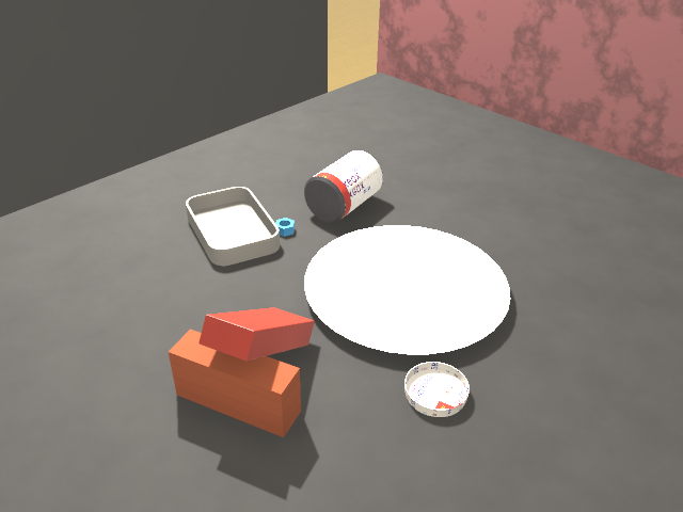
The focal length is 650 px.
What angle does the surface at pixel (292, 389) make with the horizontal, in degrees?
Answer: 89
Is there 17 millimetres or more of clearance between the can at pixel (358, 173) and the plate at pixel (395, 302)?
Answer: yes
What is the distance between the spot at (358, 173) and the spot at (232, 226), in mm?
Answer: 199
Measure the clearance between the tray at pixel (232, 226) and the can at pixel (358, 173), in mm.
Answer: 63
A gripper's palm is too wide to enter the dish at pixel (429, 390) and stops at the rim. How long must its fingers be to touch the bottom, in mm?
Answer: 10
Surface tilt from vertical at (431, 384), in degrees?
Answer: 90
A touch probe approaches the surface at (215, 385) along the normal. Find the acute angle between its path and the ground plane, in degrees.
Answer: 0
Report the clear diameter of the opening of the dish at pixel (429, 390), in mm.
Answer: 66
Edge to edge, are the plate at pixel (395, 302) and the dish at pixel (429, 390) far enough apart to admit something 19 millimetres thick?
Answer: no
